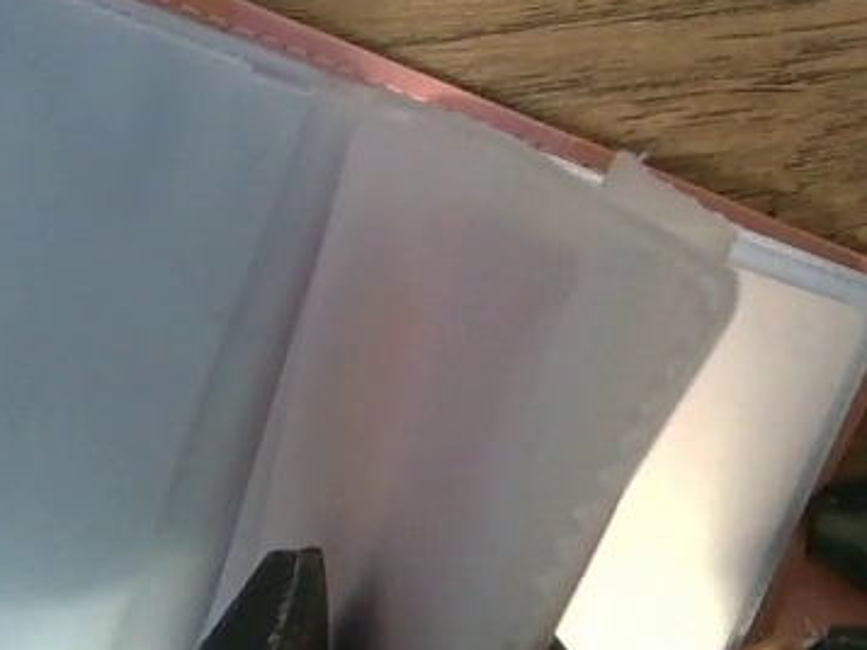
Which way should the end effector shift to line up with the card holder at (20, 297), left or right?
left

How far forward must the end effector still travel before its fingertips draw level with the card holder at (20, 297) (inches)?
0.4 in

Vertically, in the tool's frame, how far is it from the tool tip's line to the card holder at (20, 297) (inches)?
up 1.2 in

